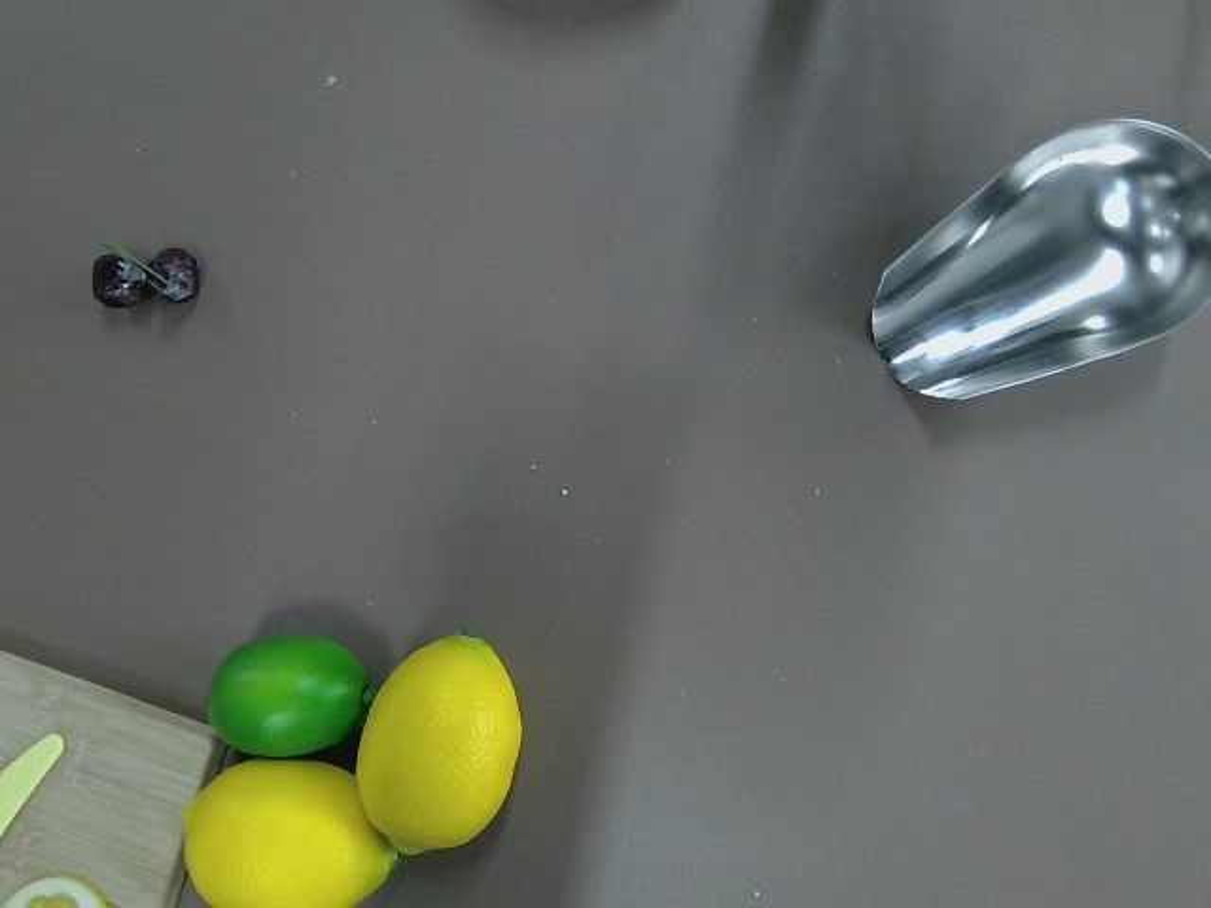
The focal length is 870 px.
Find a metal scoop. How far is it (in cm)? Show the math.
Position in the image: (1051, 256)
Endpoints: (1013, 164), (1080, 363)
Size in the image = √((1080 - 1013)² + (363 - 164)²) = 210 px
Actual size ≈ 9.4 cm
Distance from the camera = focal length × actual size / size in the image = 870 × 9.4 / 210 = 38.9 cm
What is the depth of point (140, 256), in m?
0.452
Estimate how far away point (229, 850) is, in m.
0.356
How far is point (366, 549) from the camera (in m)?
0.424
